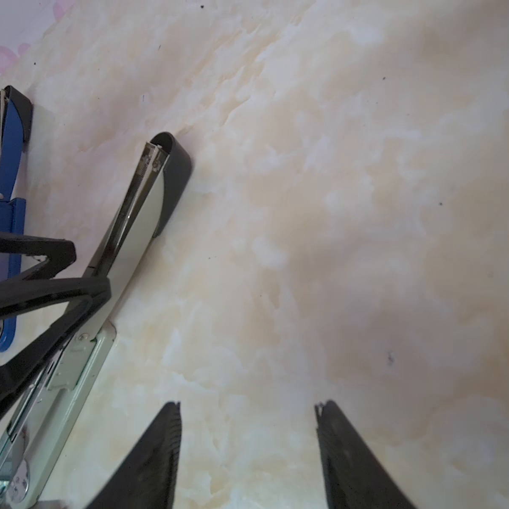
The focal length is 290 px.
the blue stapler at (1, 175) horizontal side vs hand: Left
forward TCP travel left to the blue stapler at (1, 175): 10.0 in
